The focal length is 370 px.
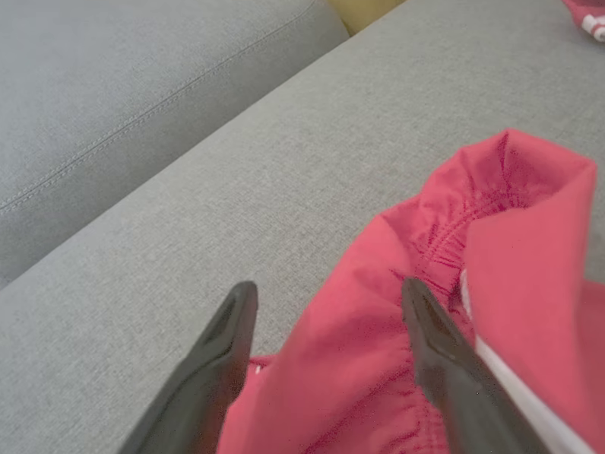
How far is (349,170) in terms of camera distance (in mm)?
221

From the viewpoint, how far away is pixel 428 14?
1.098 feet

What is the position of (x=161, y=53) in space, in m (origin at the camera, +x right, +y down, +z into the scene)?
(-0.164, -0.202, 0.460)

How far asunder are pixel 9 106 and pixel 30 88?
31 millimetres

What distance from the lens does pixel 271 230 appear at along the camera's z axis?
8.18 inches

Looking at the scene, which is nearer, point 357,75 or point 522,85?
point 522,85

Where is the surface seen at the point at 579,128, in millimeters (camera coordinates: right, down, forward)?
(156, -56, 202)

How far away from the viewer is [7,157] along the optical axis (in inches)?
16.03

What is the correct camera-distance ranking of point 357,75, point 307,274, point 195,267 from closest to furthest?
point 307,274 → point 195,267 → point 357,75

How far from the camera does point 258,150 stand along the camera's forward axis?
0.27 m

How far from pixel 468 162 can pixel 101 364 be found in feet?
0.64

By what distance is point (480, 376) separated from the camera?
0.07 metres

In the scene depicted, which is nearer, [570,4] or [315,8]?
[570,4]

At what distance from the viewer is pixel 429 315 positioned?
0.09 meters

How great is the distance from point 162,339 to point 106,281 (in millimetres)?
65

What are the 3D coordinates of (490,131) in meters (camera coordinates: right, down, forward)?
(0.110, -0.056, 0.214)

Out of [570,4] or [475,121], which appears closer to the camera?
[475,121]

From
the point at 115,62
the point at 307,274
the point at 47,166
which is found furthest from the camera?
the point at 115,62

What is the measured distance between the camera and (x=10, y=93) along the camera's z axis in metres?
0.47

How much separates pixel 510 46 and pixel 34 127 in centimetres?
46.6

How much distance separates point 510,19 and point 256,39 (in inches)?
11.52

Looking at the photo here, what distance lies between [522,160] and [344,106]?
0.507 ft

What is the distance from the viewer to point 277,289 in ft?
0.59
